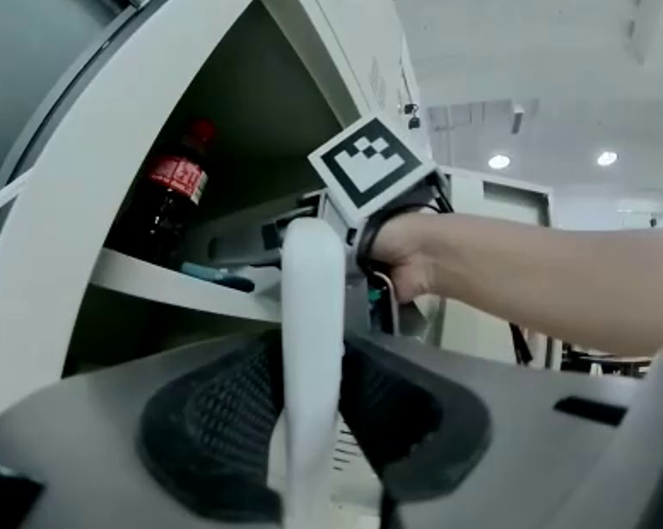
sensor-to-surface at (472, 115) distance: 3818 mm.
lens-to-surface at (462, 313) distance: 278 mm.
the surface at (371, 29) camera distance: 266 mm.
the surface at (260, 304) camera depth: 228 mm.
